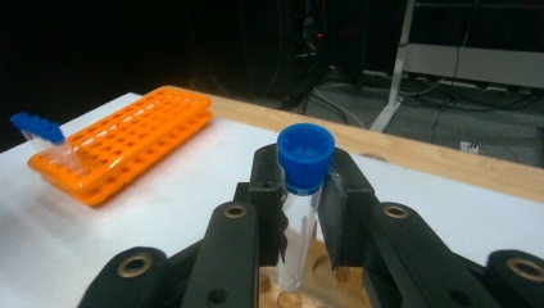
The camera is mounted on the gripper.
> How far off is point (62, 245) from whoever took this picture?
The range from the camera to point (62, 245) is 30.8 cm.
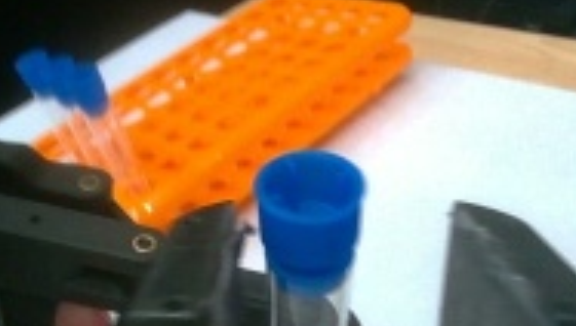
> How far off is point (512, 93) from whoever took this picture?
The range from the camera to point (512, 93) is 42.2 cm.
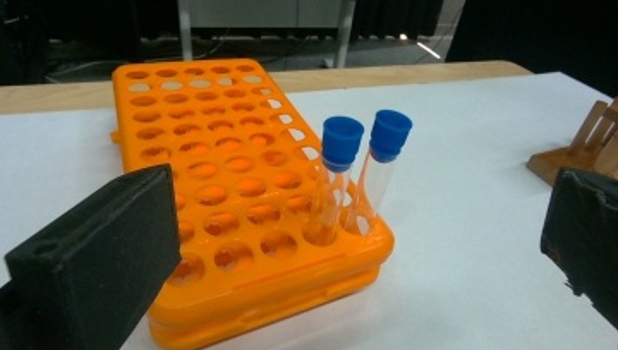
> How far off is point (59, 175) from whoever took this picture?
The range from the camera to point (59, 175) is 27.5 cm.
